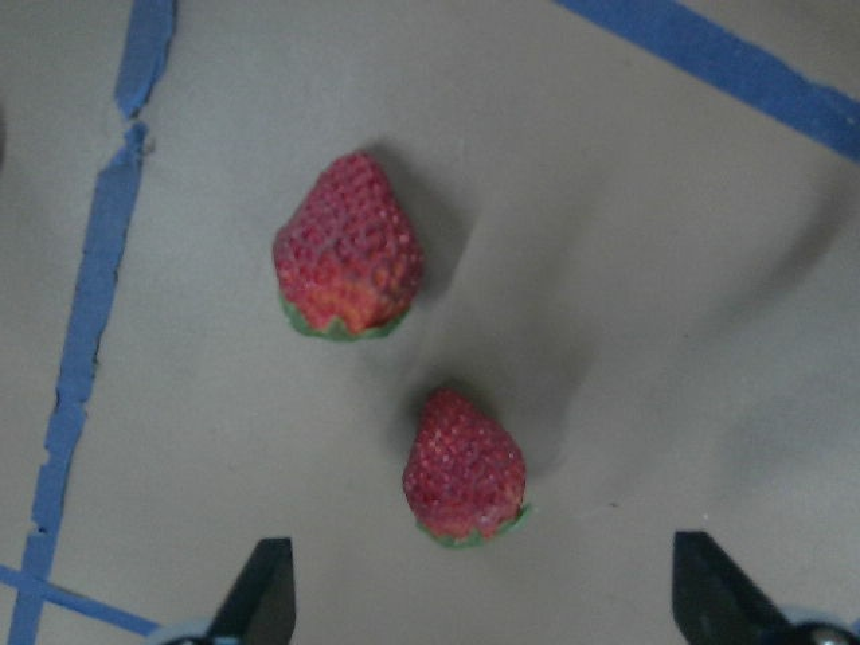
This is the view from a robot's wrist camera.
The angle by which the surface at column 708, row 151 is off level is 0 deg.
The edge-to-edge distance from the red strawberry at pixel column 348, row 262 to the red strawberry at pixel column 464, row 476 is 2.9cm.
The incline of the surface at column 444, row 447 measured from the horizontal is 52 deg.
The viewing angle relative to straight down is 28 deg.
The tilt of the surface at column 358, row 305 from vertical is 76 deg.
